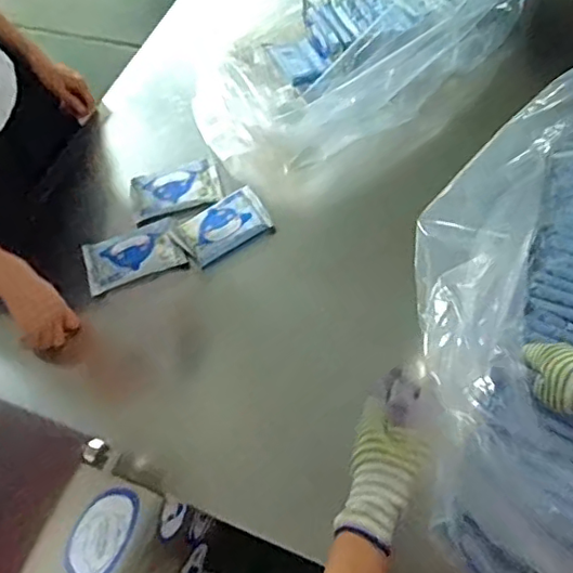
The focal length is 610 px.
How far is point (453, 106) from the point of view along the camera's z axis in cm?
102.5

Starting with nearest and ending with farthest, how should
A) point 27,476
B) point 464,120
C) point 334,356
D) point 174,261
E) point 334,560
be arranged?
point 334,560 < point 27,476 < point 174,261 < point 464,120 < point 334,356

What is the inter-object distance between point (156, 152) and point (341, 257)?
0.432 m

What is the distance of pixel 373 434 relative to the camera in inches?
20.52

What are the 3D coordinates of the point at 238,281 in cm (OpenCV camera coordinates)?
(-10.1, -1.3, 136.6)

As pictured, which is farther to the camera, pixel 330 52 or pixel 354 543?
pixel 330 52

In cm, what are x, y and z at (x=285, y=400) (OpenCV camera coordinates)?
(0.2, 26.7, 144.8)

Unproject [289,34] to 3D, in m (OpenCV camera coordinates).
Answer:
(0.008, -0.432, 1.033)

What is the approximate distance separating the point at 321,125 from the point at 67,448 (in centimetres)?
56.5

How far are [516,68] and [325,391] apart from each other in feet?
2.667

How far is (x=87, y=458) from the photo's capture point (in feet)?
2.396

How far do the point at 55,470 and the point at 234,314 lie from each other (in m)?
0.674

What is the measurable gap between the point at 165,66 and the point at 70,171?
278mm

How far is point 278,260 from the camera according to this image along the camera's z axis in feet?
4.346

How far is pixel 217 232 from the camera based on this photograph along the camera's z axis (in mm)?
916

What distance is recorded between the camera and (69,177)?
1023 mm

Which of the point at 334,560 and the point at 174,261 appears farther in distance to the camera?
the point at 174,261

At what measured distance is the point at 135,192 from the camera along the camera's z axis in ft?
3.258

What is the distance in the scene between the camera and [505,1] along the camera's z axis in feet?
3.120

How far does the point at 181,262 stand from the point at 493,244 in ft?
1.492

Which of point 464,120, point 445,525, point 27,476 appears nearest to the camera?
point 445,525

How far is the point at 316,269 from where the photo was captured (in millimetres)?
1309

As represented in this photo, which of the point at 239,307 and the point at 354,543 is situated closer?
the point at 354,543
